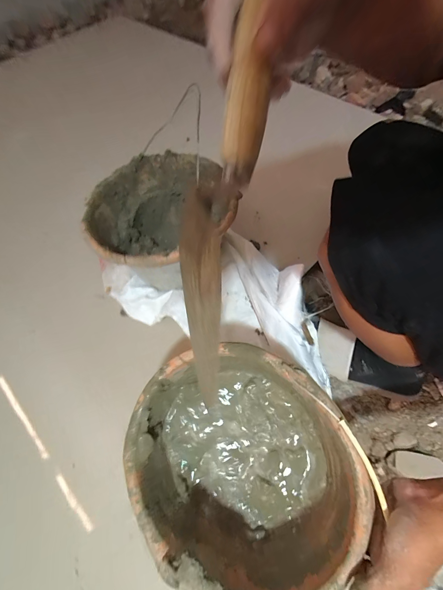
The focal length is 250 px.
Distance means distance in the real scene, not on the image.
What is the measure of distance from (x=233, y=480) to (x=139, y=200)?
0.56 m

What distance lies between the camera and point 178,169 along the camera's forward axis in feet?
1.79

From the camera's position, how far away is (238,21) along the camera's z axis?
175mm

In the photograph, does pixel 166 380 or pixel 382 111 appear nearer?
pixel 166 380

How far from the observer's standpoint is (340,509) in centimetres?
29.8

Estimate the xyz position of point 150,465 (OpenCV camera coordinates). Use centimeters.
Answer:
(-9.4, 22.7, 33.9)

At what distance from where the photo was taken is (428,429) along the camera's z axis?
1.604 ft

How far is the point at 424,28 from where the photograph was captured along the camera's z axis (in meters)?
0.24

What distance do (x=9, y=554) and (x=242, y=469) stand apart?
0.46 metres

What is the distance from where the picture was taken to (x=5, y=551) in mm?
452

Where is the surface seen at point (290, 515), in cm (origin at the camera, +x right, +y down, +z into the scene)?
(9.6, 30.4, 35.1)

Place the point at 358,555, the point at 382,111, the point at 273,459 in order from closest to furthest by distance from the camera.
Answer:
the point at 358,555, the point at 273,459, the point at 382,111

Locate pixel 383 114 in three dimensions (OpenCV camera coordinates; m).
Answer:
(0.586, -0.655, 0.922)

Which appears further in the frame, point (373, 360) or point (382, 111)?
point (382, 111)

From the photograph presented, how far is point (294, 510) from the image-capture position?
350 mm

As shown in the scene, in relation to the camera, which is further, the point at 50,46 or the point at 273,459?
the point at 50,46

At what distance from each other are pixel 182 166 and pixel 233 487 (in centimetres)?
59.1

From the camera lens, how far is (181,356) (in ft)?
1.15

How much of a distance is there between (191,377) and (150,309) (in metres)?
0.24

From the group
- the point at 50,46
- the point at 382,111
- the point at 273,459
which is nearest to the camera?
the point at 273,459

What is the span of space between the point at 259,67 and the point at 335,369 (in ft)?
1.56

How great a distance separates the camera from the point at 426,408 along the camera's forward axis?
504mm

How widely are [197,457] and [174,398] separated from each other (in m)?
0.10
